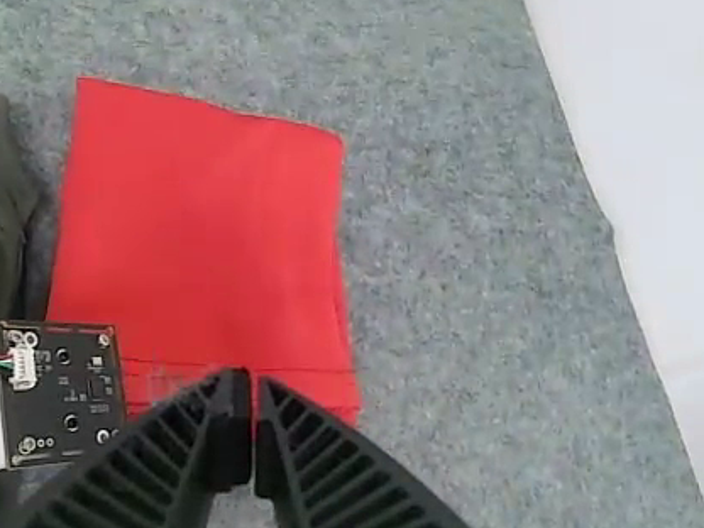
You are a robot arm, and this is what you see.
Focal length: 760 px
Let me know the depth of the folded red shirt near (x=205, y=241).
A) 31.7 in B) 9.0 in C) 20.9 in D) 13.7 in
D
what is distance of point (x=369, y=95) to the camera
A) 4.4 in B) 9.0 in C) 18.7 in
C
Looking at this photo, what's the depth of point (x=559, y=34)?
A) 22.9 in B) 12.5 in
A
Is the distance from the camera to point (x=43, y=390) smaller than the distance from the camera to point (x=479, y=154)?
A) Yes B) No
A
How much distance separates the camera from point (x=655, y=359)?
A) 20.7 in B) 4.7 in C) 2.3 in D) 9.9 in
A
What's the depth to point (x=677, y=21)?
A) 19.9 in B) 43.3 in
A
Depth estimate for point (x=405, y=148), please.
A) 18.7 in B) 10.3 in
A
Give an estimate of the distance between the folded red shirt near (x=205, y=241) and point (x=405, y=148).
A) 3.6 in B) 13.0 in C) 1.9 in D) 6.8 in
D
